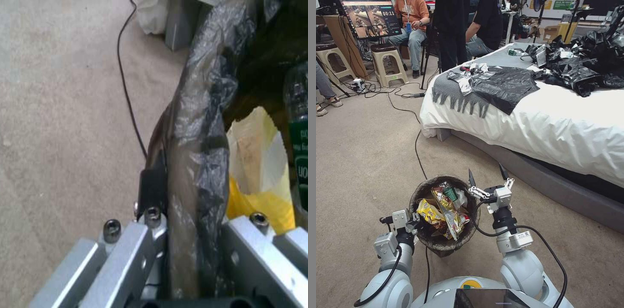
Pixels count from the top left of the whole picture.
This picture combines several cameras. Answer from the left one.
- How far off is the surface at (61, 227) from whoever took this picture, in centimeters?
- 44.8 cm
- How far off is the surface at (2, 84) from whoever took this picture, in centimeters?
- 63.1 cm
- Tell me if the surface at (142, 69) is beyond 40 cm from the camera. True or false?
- true
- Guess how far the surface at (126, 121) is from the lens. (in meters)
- 0.636 m
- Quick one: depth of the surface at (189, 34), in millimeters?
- 828 mm
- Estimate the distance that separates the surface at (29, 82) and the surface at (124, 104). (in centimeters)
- 30.4 cm
